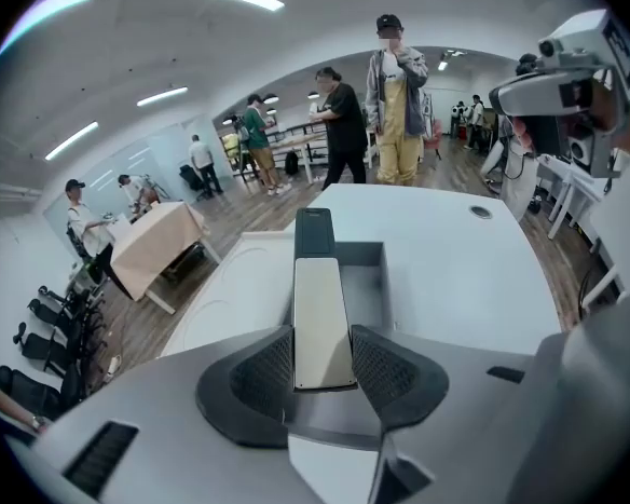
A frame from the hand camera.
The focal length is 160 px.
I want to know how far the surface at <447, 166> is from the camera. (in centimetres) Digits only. 228.9
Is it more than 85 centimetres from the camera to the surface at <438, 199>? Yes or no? No.
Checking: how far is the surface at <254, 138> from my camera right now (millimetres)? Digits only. 2046
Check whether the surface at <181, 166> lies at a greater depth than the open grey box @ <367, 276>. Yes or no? Yes.
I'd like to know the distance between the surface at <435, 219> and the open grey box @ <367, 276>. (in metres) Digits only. 0.234
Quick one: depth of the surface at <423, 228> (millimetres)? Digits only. 310
